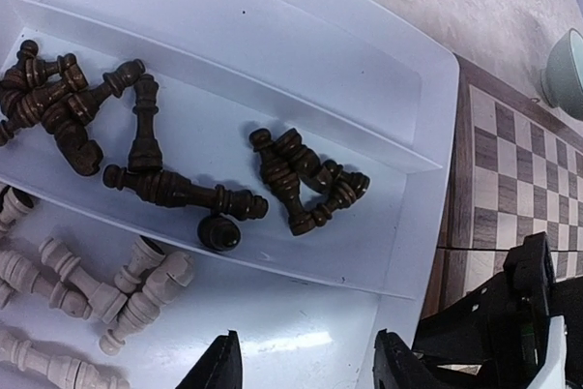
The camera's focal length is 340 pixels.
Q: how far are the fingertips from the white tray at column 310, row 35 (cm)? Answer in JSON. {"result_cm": 18.0}
